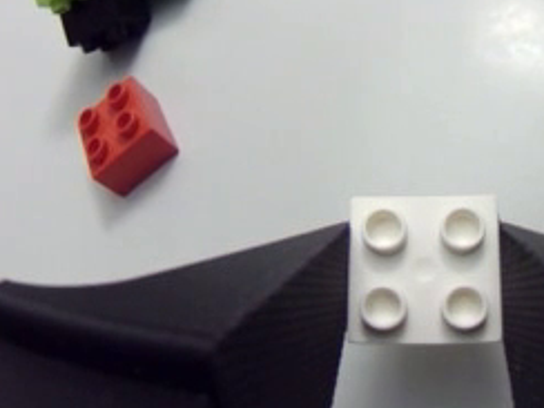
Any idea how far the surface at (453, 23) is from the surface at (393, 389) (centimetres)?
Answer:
12.3 centimetres.
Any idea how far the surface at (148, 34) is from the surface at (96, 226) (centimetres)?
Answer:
9.3 centimetres.
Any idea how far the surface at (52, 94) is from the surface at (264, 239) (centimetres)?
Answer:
15.5 centimetres.
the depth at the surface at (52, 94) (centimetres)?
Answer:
24.7 centimetres.
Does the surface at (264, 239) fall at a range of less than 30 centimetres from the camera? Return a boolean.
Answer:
True
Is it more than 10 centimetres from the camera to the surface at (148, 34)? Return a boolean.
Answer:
True
